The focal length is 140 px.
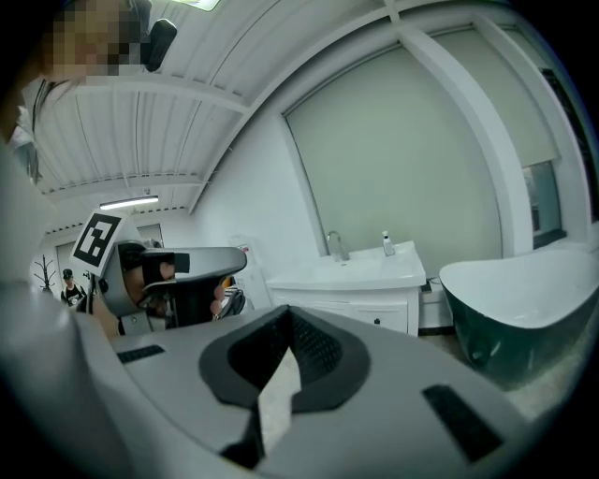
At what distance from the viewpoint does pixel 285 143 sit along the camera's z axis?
4.240 ft

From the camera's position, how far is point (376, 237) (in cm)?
108.1

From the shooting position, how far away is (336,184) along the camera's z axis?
3.989 feet

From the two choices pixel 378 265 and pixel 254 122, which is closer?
pixel 378 265

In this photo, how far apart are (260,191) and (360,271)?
1416 mm

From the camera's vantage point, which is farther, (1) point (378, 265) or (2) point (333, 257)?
(2) point (333, 257)

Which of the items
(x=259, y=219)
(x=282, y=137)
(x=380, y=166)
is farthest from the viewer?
(x=259, y=219)

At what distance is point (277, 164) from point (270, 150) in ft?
0.69

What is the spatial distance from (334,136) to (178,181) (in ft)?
9.15

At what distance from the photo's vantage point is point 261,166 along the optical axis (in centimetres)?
155.1

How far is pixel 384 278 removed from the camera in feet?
1.76

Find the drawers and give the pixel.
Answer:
(380, 322)

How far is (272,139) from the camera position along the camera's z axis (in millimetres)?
1367

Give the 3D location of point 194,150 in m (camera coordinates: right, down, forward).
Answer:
(-1.620, -1.400, 1.736)

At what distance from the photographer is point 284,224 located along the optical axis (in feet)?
4.94

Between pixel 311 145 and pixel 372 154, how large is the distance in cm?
62.1

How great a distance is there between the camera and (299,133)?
133.5 cm

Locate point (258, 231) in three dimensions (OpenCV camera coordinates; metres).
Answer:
(-0.485, -0.083, 1.800)
